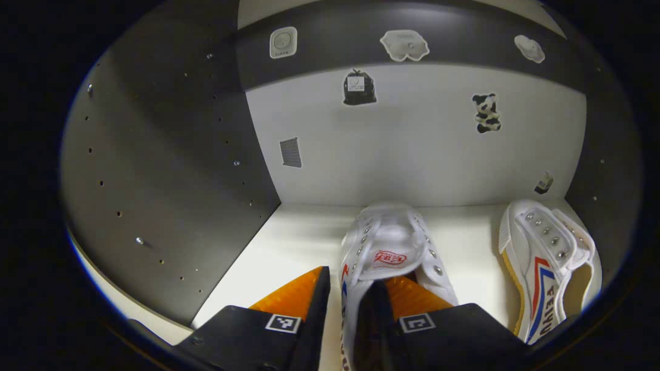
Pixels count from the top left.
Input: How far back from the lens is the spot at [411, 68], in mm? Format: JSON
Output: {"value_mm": 151}
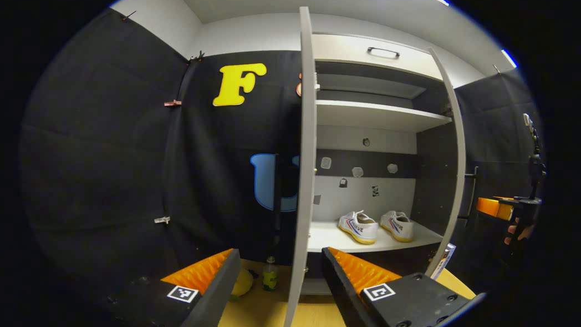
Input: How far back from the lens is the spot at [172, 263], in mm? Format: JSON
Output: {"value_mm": 666}
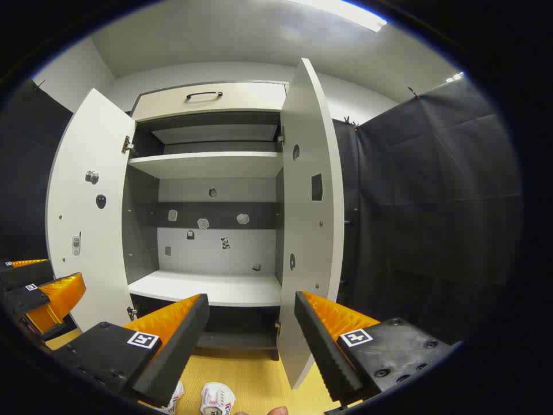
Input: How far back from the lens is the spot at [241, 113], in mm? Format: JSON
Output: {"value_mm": 489}
